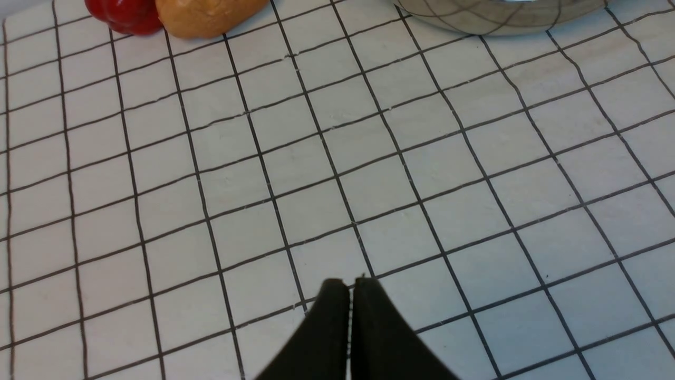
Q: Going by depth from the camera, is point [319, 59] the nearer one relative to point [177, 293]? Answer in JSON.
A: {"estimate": false}
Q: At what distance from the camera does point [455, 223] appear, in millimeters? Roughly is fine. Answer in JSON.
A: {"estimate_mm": 311}
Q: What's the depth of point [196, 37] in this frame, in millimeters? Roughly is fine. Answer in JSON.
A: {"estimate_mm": 395}
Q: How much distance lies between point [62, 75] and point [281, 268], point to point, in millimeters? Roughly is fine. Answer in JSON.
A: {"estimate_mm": 255}
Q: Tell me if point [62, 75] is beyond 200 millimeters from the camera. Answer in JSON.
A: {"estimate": true}
